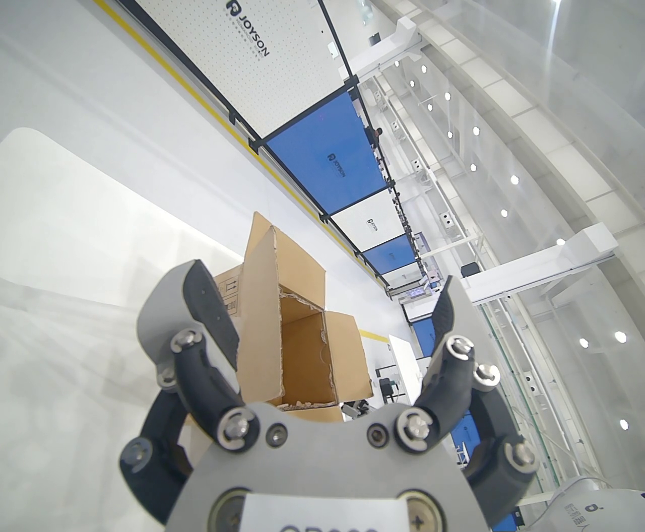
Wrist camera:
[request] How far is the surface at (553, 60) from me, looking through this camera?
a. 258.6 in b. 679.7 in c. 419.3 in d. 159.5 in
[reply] d. 159.5 in
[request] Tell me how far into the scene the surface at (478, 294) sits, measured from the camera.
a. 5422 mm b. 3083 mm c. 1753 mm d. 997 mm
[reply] a. 5422 mm
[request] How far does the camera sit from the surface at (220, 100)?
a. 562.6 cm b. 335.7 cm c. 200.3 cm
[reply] c. 200.3 cm
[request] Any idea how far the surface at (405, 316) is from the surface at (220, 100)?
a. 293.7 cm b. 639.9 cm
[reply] b. 639.9 cm
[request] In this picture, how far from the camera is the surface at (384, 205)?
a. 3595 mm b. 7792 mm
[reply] a. 3595 mm
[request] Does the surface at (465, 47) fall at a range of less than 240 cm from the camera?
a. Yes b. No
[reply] b. No
